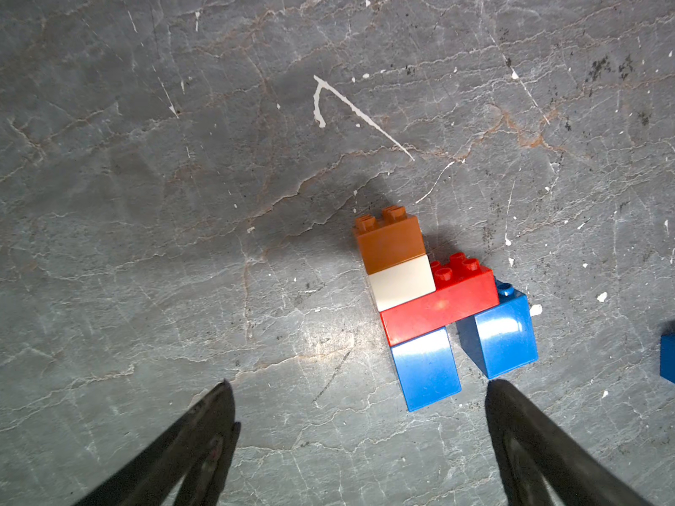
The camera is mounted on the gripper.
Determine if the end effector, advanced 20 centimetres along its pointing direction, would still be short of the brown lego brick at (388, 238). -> no
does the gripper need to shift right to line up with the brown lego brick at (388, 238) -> yes
